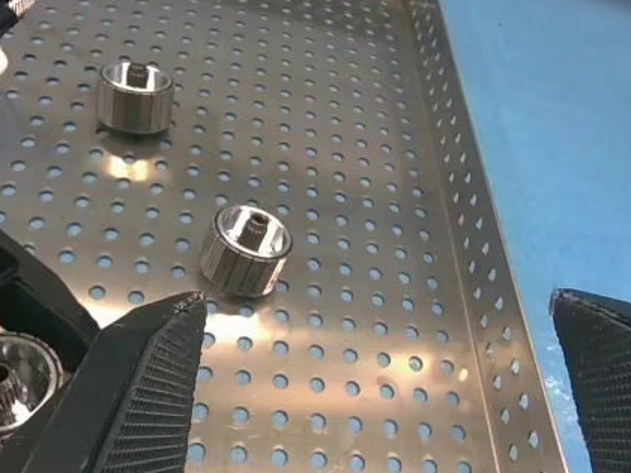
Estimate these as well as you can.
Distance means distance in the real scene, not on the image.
Say how far the spot at pixel column 134, row 472 is from the spot at pixel column 197, row 96.
Answer:
28.9 cm.
Find the distance between the spot at pixel column 332, row 6 and the camera.
Answer:
43.7 cm.
Check which of the spot at pixel column 544, row 149 and the spot at pixel column 197, row 96 is farther from the camera.
Answer:
The spot at pixel column 544, row 149.
Tell me the distance from the viewpoint to the spot at pixel column 86, row 377.
Answer:
7.4 cm.
Find the distance between the spot at pixel column 262, row 242 and the camera.
Answer:
25.8 cm.
How far from the camera would you say the spot at pixel column 38, row 108 is?
Answer:
29.4 cm.
